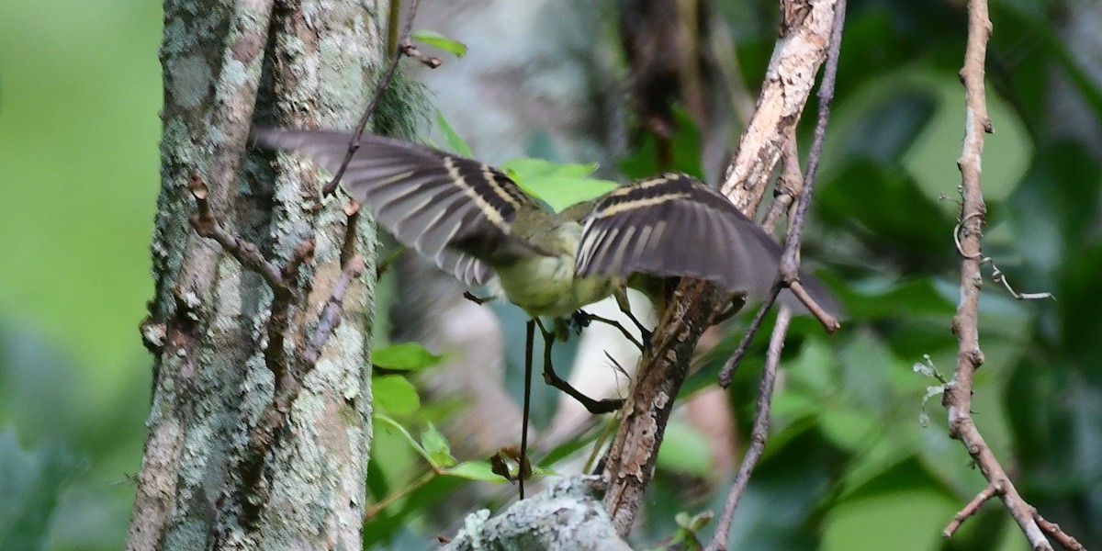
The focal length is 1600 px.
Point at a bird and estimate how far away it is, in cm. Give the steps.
Location: (545, 238)
Opposite edges: (250, 137), (832, 299)
Apparent size = √((832 - 250)² + (299 - 137)²) = 604 px
Actual size ≈ 18.5 cm
Distance = focal length × actual size / apparent size = 1600 × 18.5 / 604 = 49.0 cm
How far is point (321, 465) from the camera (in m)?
0.458
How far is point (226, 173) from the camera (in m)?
0.470
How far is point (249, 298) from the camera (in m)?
0.470
